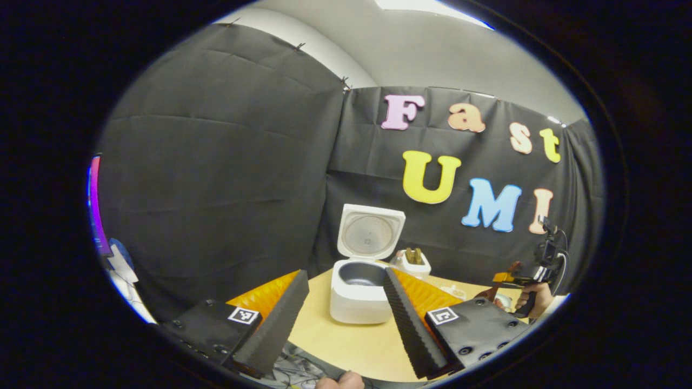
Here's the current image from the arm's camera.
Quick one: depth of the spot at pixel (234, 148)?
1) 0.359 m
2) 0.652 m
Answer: 2
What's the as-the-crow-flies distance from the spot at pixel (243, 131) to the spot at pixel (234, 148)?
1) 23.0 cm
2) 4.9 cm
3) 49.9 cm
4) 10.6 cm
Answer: 4
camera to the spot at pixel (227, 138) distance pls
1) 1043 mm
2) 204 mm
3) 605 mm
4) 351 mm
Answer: 3
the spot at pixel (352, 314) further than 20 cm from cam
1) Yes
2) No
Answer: 1
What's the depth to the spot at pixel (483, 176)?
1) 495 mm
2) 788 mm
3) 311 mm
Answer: 2
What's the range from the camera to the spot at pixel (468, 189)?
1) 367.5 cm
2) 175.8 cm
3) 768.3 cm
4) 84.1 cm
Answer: 4
